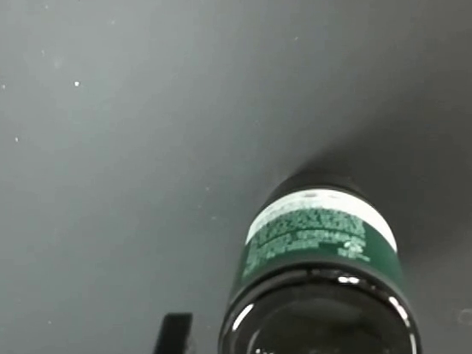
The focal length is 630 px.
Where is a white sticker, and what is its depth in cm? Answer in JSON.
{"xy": [312, 198], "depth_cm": 22.9}
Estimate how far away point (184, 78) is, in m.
0.281
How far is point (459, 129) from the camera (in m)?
0.280
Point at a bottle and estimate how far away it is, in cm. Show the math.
Location: (320, 339)
Endpoints: (233, 283), (417, 332)
Size in the image = √((417 − 233)² + (332 − 283)²) = 190 px
Actual size ≈ 5.7 cm
Distance = focal length × actual size / size in the image = 630 × 5.7 / 190 = 18.9 cm
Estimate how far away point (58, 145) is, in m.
0.300
